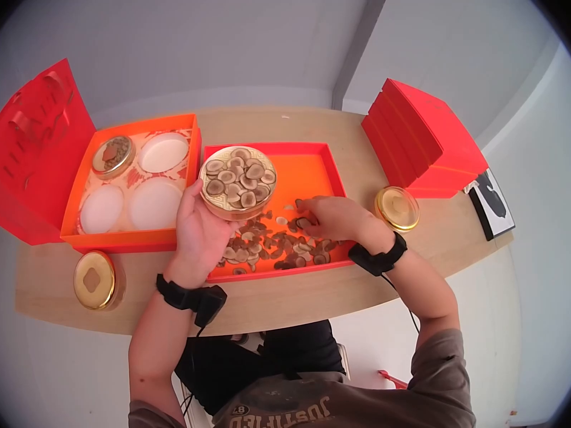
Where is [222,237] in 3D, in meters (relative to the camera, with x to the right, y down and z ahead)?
(-0.099, 0.036, 0.332)

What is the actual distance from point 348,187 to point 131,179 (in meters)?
0.491

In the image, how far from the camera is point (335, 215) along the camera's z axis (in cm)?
33.8

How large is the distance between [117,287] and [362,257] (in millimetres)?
443

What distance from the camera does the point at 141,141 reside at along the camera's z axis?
1.361 ft

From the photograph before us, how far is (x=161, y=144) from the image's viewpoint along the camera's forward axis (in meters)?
0.425

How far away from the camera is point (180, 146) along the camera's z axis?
437 mm

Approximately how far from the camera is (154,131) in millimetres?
434

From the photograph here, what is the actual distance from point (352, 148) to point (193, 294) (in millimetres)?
550

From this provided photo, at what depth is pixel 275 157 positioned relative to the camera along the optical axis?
0.471 m

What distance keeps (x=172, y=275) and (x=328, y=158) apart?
1.343ft

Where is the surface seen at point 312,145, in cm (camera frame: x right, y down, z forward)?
(6.3, -16.0, 49.5)

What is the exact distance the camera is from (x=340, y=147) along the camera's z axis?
59.1cm

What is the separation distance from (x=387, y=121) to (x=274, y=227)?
0.432m

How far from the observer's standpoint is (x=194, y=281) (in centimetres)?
28.6

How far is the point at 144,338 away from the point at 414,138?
0.677 meters

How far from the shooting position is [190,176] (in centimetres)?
35.9

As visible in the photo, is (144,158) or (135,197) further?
(144,158)

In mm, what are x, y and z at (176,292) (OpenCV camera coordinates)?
(-153, 111, 268)
